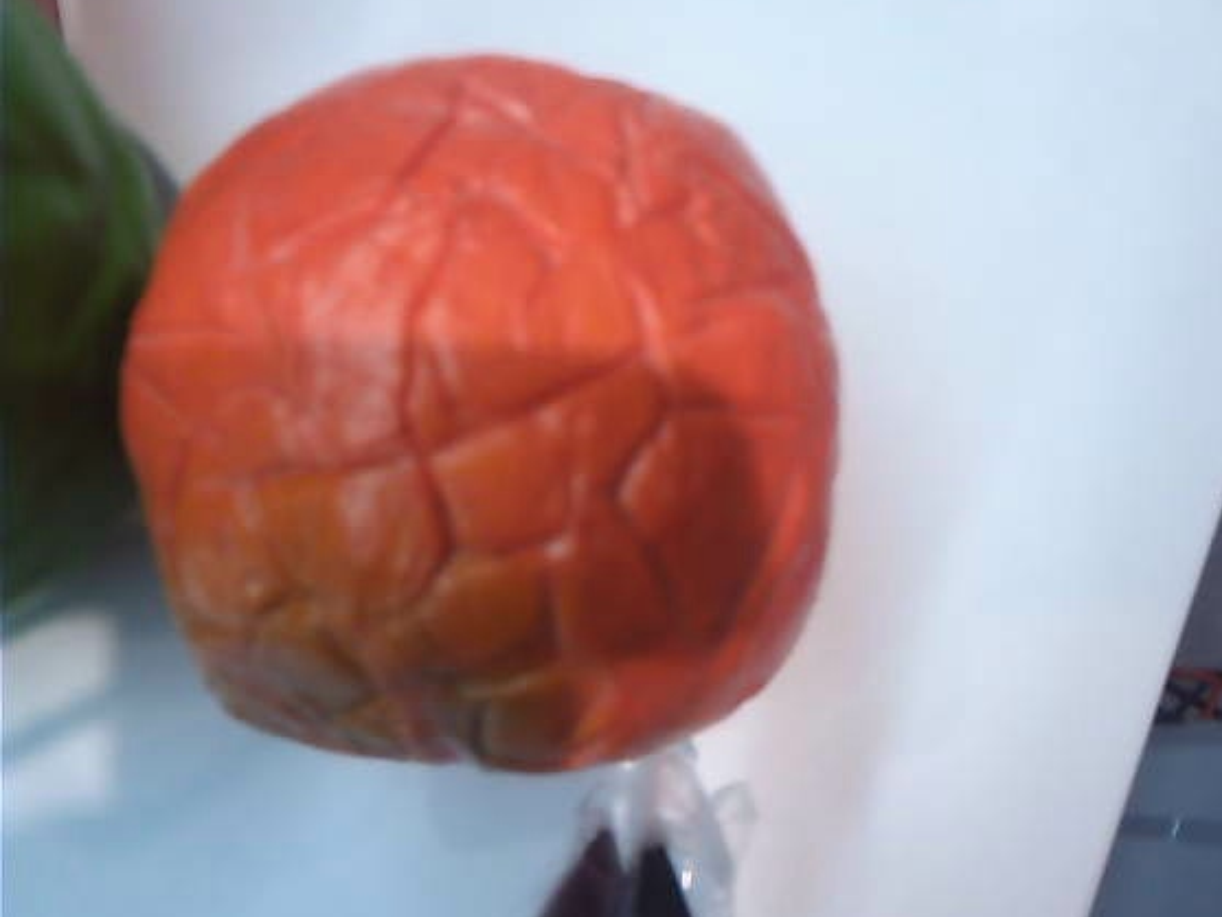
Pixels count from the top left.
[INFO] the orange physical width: 6.0 cm
